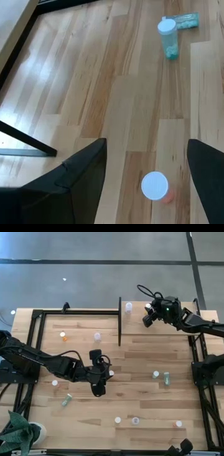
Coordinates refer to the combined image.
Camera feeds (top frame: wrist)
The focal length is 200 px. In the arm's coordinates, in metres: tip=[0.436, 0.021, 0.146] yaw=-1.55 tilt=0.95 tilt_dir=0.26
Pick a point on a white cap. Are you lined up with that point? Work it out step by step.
White cap: pixel (154, 186)
Spot straight below the gripper: (183, 197)
Gap right in the picture ≈ -0.020 m
Gap up in the picture ≈ 0.001 m
Picture right, in the arm's axes = (cos(yaw), sin(yaw)) = (cos(-1.55), sin(-1.55)) = (0.021, -1.000)
Picture up, in the arm's axes = (-sin(yaw), cos(yaw)) = (1.000, 0.021)
Move = gap right × picture right + gap up × picture up = -0.020 × (0.021, -1.000) + 0.001 × (1.000, 0.021) = (0.001, 0.020) m
New position = tip + move = (0.436, 0.021) + (0.001, 0.020) = (0.437, 0.041) m
Distance to move = √(0.001² + 0.020²) = 0.02002 m
Lined up (within 0.02 m)? 0.02002 ≥ 0.02, so no
